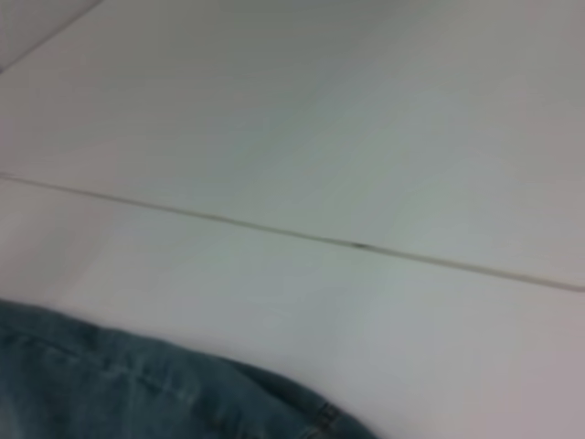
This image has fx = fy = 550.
> Based on this photo, what's the distance between the denim at (138, 394) and point (59, 45) (mm)? Just the number.
736
> Would you say the denim at (138, 394) lies more than 810 mm from where the camera is? Write 1 for yes and 0 for no.
0
> Tell me the distance between point (392, 26) and point (90, 196). (Unit: mm) Just the number.
408
> Guess how far point (390, 128) is from the lens. (Unit: mm) Just the number.
528
> Point (90, 196) — depth (mm)? Just the number.
564
> Estimate depth: point (519, 422). (Unit: mm) Just the number.
302
> Quick one: depth of point (243, 67) (mm)? Just the number.
700
